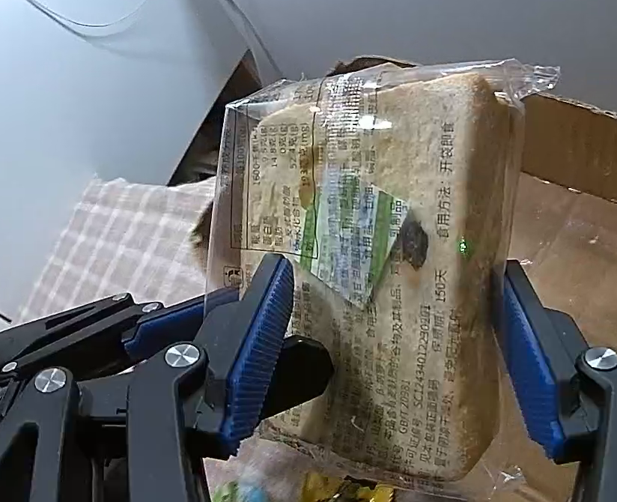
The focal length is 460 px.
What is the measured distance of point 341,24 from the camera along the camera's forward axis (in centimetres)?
67.7

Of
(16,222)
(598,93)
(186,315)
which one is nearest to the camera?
(186,315)

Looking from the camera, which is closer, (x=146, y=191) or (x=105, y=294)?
(x=105, y=294)

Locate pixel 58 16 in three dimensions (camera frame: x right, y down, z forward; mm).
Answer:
(-357, -288, 502)

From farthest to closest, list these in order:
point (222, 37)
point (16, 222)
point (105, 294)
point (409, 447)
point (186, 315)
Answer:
point (222, 37), point (16, 222), point (105, 294), point (186, 315), point (409, 447)

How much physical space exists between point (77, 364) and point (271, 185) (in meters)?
0.10

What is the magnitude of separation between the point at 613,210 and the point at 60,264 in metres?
0.54

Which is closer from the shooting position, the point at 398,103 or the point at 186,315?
the point at 398,103

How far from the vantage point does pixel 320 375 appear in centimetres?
12.0

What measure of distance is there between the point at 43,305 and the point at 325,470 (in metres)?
0.40

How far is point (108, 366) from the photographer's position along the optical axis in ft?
0.52

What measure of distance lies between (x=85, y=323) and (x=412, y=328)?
0.13m

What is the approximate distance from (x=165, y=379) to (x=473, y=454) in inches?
2.84

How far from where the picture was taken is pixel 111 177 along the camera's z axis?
24.59 inches

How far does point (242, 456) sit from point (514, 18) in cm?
62.1

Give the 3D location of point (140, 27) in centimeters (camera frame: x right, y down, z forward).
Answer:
(-27.2, -32.4, 61.8)

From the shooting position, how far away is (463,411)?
99mm

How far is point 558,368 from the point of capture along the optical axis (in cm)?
7.4

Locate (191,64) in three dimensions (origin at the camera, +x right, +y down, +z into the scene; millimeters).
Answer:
(-206, -301, 713)

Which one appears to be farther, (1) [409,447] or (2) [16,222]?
(2) [16,222]

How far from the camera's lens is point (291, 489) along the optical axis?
24.0 centimetres

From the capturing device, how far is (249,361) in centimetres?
8.8

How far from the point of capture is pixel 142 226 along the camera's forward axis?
0.44 metres
